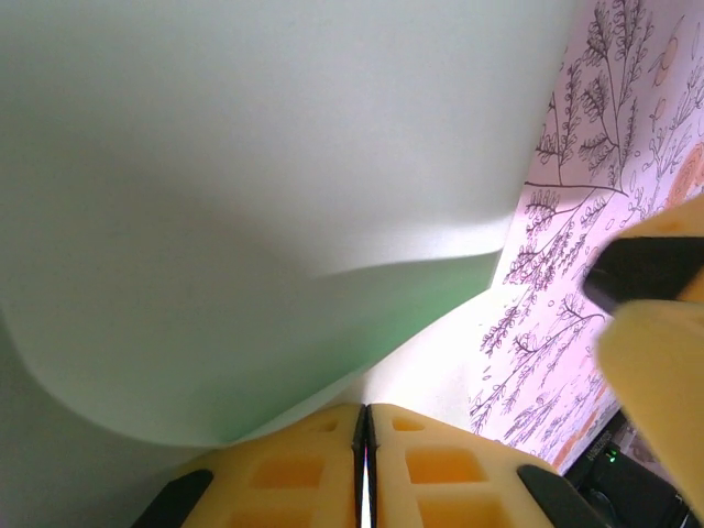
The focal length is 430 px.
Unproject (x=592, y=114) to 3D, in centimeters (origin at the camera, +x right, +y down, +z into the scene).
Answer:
(6.3, -4.0, 11.3)

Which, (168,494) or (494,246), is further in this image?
(494,246)

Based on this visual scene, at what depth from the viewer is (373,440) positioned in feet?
0.238

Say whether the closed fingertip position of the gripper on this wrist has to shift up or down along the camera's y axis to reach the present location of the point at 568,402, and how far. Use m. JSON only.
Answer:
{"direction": "down", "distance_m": 0.044}

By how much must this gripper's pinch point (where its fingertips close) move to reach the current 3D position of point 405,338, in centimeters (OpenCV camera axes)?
(0.9, -1.8, 0.1)

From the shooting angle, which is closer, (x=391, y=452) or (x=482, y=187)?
(x=391, y=452)

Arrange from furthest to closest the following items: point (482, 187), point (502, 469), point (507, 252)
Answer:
point (507, 252) → point (482, 187) → point (502, 469)

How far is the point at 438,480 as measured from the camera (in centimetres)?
7.4

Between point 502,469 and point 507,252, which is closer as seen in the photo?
point 502,469

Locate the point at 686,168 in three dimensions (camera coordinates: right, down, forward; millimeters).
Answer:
(160, -46, 205)

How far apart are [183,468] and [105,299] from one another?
0.033 m

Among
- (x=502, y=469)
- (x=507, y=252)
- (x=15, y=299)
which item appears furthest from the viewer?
(x=507, y=252)

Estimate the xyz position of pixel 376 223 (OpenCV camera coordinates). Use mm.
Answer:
(4, -7, 73)

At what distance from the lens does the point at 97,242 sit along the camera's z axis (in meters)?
0.044

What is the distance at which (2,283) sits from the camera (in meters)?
0.040

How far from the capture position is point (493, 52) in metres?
0.075

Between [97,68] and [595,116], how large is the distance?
11.8cm

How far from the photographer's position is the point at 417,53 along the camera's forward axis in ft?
0.208

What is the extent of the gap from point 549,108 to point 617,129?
4.8 centimetres

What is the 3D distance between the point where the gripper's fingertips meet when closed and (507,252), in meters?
0.056

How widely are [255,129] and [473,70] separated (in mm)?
43

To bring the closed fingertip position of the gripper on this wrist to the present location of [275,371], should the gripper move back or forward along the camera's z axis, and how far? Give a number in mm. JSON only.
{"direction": "back", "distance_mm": 23}

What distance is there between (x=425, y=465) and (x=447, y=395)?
0.180 ft

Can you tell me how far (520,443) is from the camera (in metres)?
0.208

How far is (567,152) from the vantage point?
11.1 centimetres

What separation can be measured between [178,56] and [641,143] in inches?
6.25

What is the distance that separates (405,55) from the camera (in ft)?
0.203
